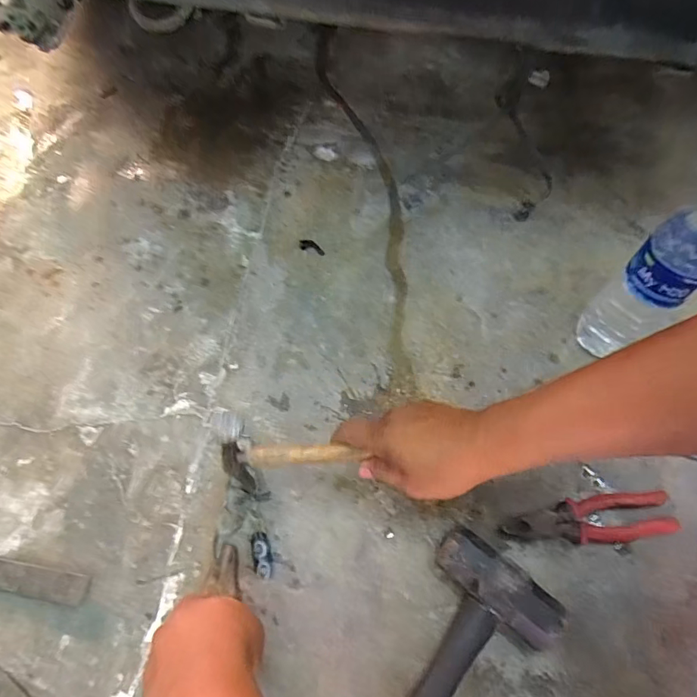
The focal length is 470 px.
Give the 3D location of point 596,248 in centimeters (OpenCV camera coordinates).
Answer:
(39.6, -16.0, 74.8)

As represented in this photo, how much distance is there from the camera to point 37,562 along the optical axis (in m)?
0.504

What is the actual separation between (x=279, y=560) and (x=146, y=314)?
0.378 metres

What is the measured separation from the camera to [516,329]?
0.664m

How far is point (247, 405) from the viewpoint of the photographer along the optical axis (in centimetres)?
60.2

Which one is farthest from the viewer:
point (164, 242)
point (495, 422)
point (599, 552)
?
point (164, 242)

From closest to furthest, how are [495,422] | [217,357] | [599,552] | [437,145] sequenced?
[495,422] → [599,552] → [217,357] → [437,145]

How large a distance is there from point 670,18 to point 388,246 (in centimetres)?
40.5

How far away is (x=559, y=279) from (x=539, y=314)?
0.265 ft

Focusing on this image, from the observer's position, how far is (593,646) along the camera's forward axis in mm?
484

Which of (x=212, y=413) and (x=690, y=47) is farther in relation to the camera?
(x=212, y=413)

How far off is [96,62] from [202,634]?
3.407 ft

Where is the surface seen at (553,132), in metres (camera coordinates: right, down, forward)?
(0.386, -0.407, 0.881)

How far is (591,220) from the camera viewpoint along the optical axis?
2.552 feet

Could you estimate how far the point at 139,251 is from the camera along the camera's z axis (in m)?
0.710

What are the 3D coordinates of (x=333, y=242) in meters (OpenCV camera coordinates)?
(-0.024, -0.164, 0.725)

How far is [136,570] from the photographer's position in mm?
506

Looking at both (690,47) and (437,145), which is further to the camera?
(437,145)

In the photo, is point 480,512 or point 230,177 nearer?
point 480,512

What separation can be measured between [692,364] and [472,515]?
0.974 ft

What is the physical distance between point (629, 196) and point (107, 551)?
0.950 meters

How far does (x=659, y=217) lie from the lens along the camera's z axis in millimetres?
787

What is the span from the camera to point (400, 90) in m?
0.928
